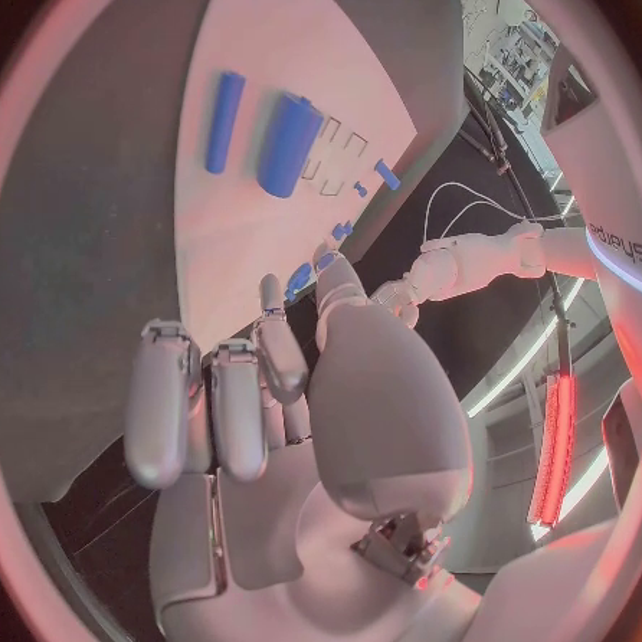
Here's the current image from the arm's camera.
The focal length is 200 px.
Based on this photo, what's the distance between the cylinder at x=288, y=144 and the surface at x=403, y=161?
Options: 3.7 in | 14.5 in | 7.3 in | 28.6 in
14.5 in
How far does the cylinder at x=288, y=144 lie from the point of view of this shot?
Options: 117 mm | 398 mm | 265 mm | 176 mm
117 mm
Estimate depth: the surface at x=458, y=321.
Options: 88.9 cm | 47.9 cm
88.9 cm
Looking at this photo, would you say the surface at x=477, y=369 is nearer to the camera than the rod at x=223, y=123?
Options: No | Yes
No
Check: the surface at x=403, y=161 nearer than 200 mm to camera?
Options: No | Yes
No
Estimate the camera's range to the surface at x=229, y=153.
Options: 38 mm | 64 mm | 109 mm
109 mm
